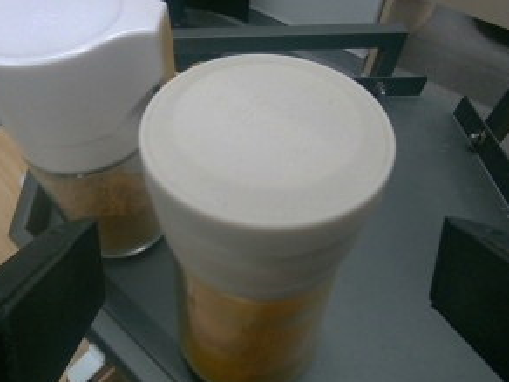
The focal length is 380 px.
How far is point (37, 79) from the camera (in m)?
0.105
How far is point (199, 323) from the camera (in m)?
0.117
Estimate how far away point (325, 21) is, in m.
1.471
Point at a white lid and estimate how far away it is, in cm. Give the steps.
Pixel: (267, 135)
Opposite edges: (142, 134), (394, 148)
Apparent span = √((394 − 142)² + (148 − 134)²) = 252 px
True span ≈ 5.0 cm
Depth = focal length × true span / apparent span = 380 × 5.0 / 252 = 7.5 cm
